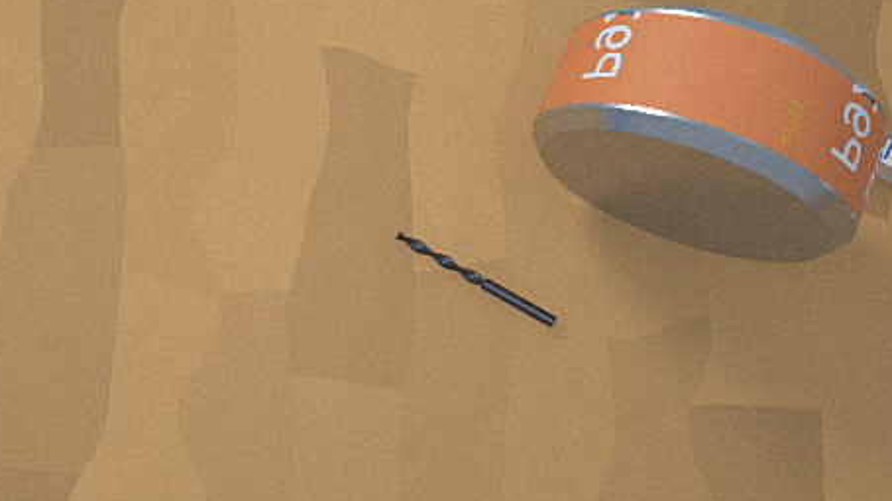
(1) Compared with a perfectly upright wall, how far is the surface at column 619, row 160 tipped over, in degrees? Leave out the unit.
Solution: 0
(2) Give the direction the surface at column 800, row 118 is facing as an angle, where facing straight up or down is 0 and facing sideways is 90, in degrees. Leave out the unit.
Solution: 15
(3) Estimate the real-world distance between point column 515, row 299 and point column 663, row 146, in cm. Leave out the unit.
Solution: 7.9
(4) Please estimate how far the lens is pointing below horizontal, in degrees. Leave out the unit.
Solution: 78
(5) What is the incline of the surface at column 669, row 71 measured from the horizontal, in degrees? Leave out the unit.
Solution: 27
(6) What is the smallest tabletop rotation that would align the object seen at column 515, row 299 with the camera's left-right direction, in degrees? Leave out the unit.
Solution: 29
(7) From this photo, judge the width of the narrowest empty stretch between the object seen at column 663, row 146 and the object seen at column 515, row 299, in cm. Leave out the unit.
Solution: 3.3
